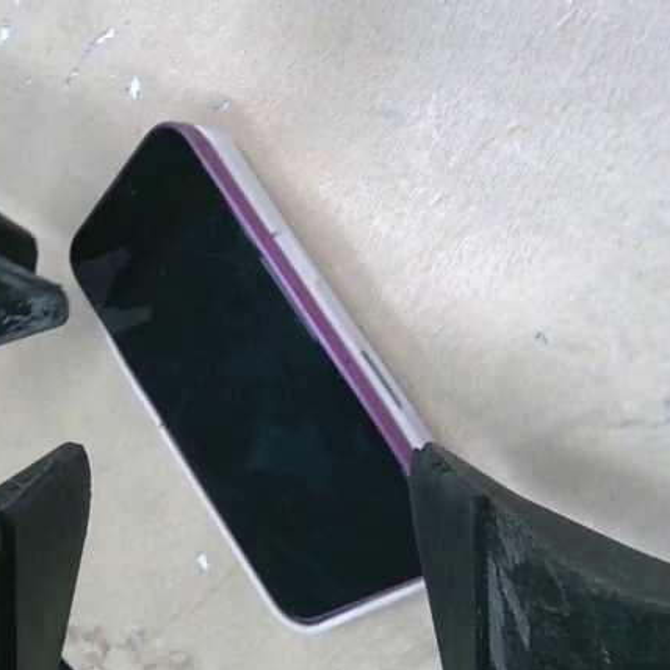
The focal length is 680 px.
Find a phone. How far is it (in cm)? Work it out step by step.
Pixel: (291, 429)
Edge pixels: (125, 165), (397, 597)
Size in pixels = √((397 − 125)² + (597 − 165)²) = 510 px
Actual size ≈ 14.8 cm
Distance = focal length × actual size / size in pixels = 680 × 14.8 / 510 = 19.7 cm
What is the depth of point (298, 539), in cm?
20.4
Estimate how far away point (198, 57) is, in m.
0.210
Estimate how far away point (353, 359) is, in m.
0.182
